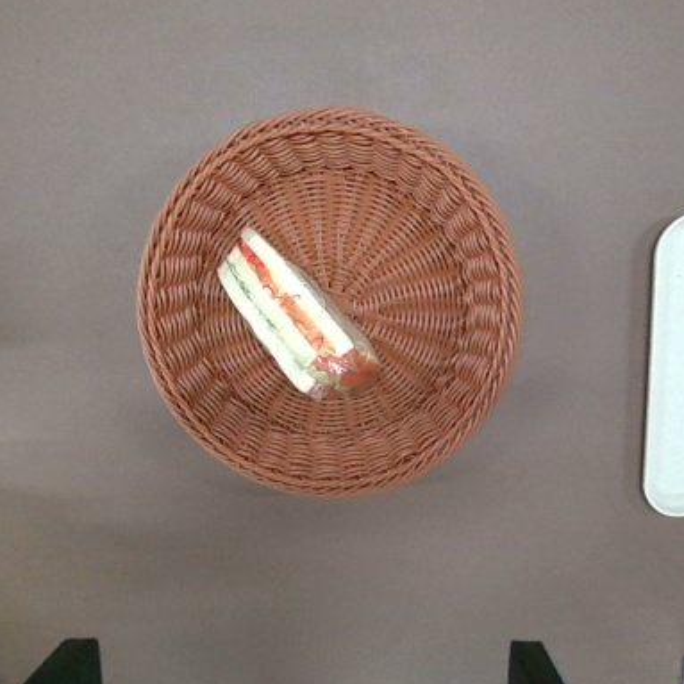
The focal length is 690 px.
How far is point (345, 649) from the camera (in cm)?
66.9
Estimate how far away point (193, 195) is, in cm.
50.7
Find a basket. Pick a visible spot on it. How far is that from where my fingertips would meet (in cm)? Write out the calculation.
Where the fingertips would meet: at (310, 651), depth ≈ 16.3 cm
Basket: at (359, 197), depth ≈ 54.5 cm
Ahead = object depth − fingertip depth = 54.5 − 16.3 = 38.2 cm
Right of the fingertips ≈ 1.0 cm
Down from the fingertips ≈ -23.5 cm
Distance = √(ahead² + right² + down²) = √(38.2² + 1.0² + (-23.5)²) = 44.9 cm
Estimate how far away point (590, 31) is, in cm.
53.0
